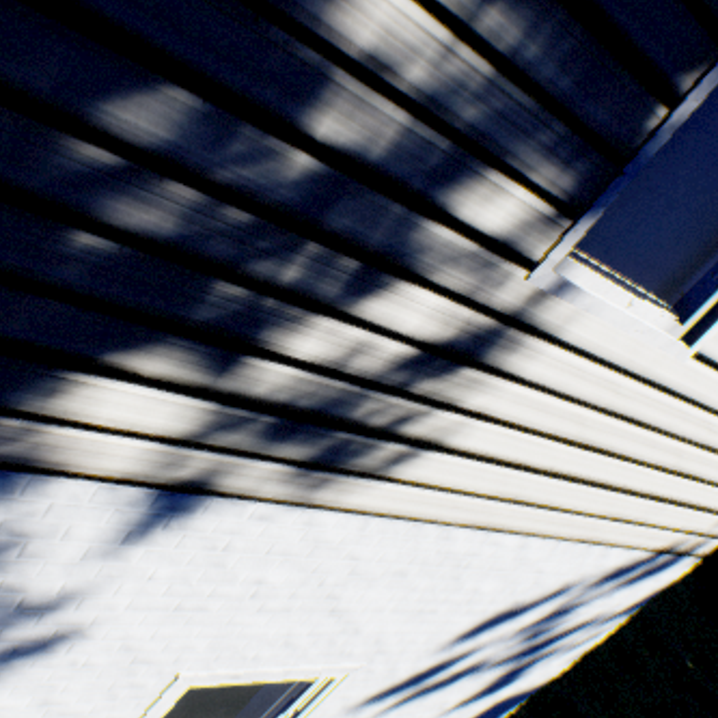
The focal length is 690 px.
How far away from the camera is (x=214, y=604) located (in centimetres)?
240

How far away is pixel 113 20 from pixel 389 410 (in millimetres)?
1359

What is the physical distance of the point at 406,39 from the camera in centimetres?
132

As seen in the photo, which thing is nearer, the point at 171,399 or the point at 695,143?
the point at 171,399

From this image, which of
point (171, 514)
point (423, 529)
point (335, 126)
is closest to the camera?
point (335, 126)

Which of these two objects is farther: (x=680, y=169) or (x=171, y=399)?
(x=680, y=169)

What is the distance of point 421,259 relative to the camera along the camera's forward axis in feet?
5.70

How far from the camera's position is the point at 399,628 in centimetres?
326

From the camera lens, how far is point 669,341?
254cm

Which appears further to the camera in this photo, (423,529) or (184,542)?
(423,529)

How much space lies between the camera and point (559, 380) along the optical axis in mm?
2423

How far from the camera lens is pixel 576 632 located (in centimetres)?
446

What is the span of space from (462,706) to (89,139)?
4308mm

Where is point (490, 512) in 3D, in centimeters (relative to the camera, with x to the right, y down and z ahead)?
(49, 59, 286)

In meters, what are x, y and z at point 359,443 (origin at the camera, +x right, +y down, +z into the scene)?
(-0.01, 0.25, 2.14)

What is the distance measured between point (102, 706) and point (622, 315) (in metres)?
2.28

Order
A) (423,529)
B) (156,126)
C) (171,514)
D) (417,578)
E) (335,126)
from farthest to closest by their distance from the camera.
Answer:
1. (417,578)
2. (423,529)
3. (171,514)
4. (335,126)
5. (156,126)

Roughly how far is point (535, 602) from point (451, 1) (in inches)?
126

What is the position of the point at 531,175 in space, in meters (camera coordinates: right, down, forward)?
(0.40, -0.45, 1.72)

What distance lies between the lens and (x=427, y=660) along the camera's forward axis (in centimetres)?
370

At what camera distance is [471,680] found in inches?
166

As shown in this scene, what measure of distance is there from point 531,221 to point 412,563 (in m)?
1.58

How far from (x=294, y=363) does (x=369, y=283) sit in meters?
0.28
